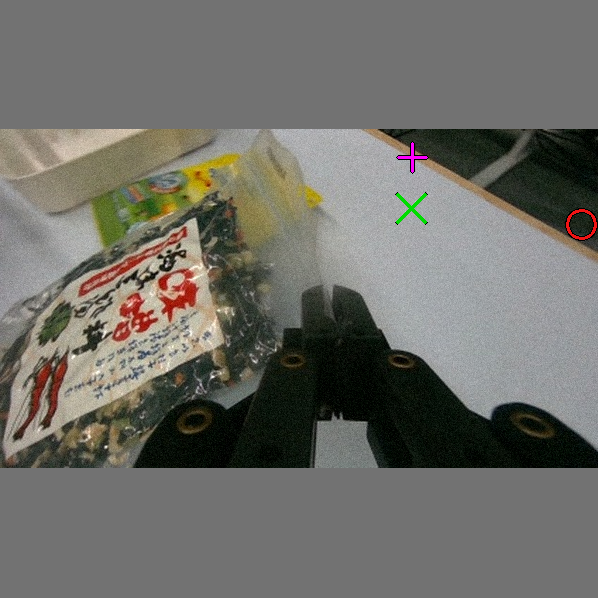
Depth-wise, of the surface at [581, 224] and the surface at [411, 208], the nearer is the surface at [411, 208].
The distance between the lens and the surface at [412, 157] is 38.3 cm.
